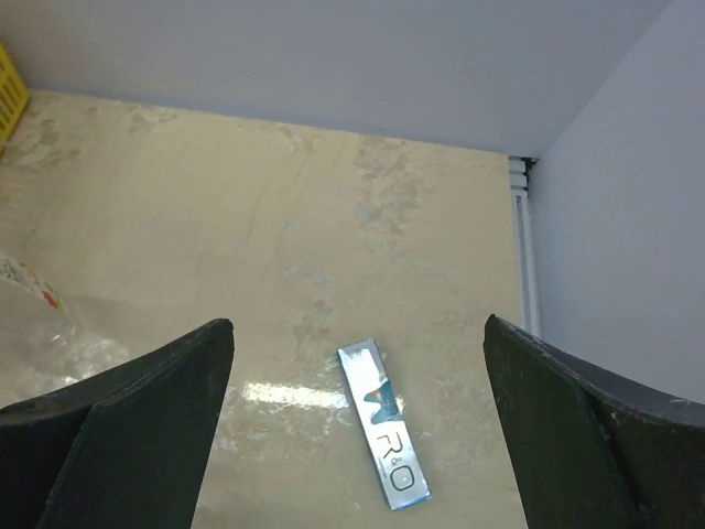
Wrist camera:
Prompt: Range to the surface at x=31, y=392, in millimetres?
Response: 499 mm

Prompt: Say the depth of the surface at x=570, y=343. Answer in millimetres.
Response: 568 mm

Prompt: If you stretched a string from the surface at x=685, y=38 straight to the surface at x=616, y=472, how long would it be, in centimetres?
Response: 53.0 cm

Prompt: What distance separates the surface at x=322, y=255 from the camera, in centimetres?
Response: 60.9 cm

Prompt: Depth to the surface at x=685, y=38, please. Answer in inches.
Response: 16.9 in

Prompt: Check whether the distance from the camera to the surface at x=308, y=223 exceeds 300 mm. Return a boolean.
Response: true

